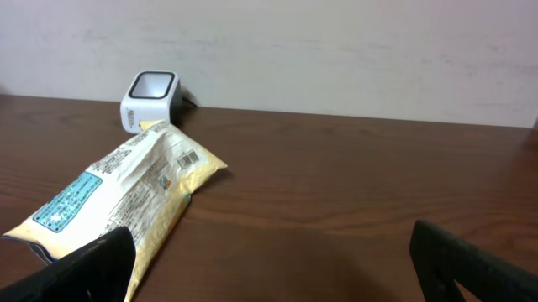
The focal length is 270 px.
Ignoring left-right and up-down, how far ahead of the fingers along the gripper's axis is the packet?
Approx. 15.8 centimetres.
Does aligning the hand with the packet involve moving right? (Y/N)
N.
